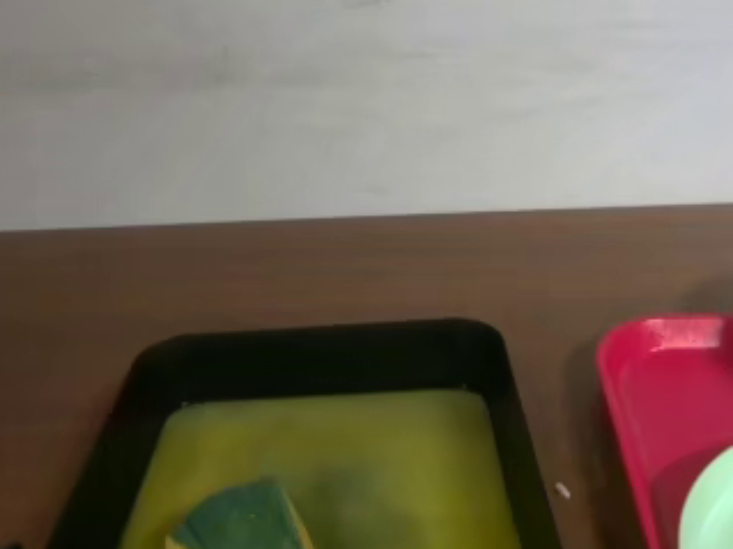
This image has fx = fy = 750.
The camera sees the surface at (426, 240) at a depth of 22.7 in.
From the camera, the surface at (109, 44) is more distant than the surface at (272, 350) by 7.2 in.
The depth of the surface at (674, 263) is 20.4 in.
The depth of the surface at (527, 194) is 24.2 in.
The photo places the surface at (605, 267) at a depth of 20.4 in.
